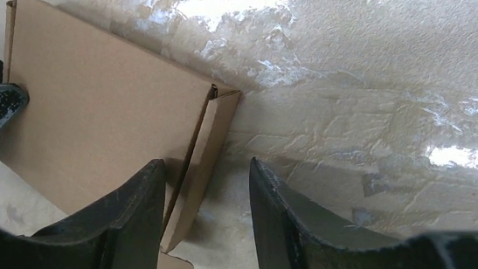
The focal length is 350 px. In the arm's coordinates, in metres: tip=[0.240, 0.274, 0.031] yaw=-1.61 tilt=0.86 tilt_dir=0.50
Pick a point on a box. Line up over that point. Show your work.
Box: pixel (113, 106)
Spot straight below the gripper: (207, 167)
Offset right in the image ≈ -0.044 m
Offset up in the image ≈ 0.024 m
Image right, in the arm's axes = (cos(yaw), sin(yaw)) = (cos(-1.61), sin(-1.61)) = (-0.039, -0.999)
Image up, in the arm's axes = (-sin(yaw), cos(yaw)) = (0.999, -0.039)
Move = offset right · image right + offset up · image up = -0.044 · (-0.039, -0.999) + 0.024 · (0.999, -0.039) = (0.026, 0.043) m
Target = tip + move = (0.240, 0.274) + (0.026, 0.043) = (0.266, 0.317) m
Length of the move = √(0.026² + 0.043²) = 0.050 m
Lined up before the move (within 0.02 m)? 0.050 ≥ 0.02, so no
